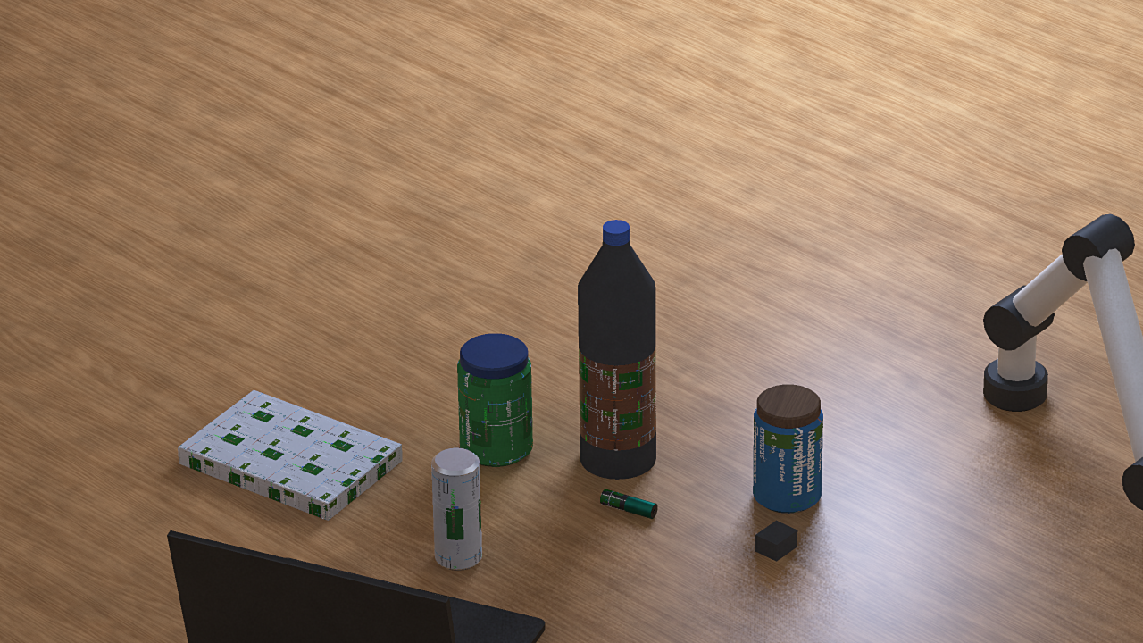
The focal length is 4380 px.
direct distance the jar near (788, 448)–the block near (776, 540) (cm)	11
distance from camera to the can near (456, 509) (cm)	483
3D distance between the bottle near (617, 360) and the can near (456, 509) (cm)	27
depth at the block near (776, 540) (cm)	488
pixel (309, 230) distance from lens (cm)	551
